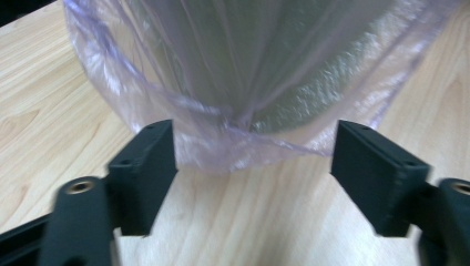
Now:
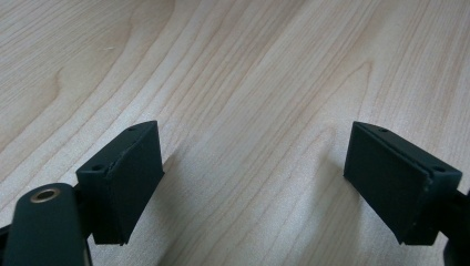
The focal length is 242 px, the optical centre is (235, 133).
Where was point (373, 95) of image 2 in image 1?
out of view
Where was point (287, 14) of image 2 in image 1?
hidden
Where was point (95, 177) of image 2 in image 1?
on the gripper
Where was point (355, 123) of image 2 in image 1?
on the gripper
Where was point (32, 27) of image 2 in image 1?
hidden
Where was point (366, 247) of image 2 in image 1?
out of view
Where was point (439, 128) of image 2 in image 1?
out of view
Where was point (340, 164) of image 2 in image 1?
moved
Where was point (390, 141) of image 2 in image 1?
on the gripper
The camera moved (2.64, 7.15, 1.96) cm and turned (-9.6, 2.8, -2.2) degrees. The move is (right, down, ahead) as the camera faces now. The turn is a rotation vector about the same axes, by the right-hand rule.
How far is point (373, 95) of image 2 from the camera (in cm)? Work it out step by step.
In image 1: out of view, so can't triangulate
Depth ≈ 12.1 cm
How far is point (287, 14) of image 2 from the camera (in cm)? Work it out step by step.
In image 1: hidden, so can't triangulate
Depth ≈ 14.6 cm
